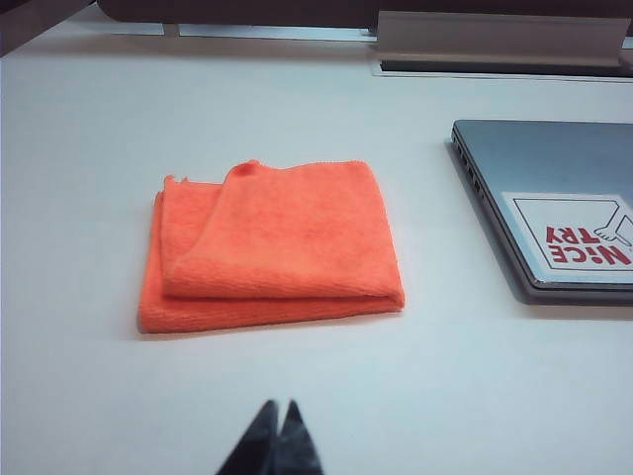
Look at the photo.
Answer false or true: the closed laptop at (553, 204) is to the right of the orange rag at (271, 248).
True.
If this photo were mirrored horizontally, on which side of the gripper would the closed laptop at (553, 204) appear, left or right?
Left.
